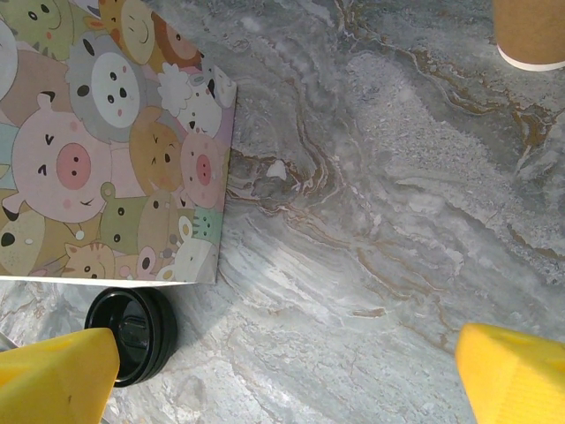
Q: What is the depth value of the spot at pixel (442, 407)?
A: 0.226 meters.
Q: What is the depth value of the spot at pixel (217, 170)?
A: 0.330 meters.
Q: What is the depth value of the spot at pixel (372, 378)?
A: 0.249 meters.
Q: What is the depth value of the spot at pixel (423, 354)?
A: 0.237 meters.
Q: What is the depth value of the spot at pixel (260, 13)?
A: 0.375 meters.
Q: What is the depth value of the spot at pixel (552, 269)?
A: 0.215 meters.
